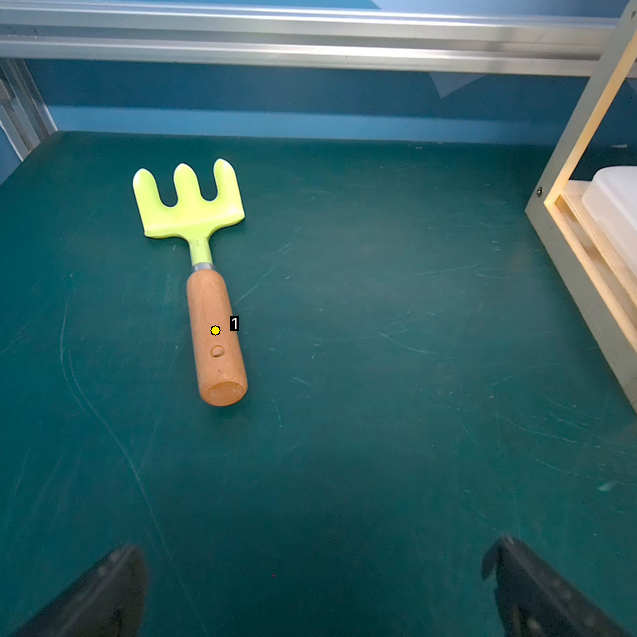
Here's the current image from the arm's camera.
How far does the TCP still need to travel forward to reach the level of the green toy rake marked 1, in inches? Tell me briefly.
3.7 inches.
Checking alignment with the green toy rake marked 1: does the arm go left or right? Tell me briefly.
Left!
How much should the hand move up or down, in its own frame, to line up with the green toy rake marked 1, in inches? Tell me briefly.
About 0.5 inches up.
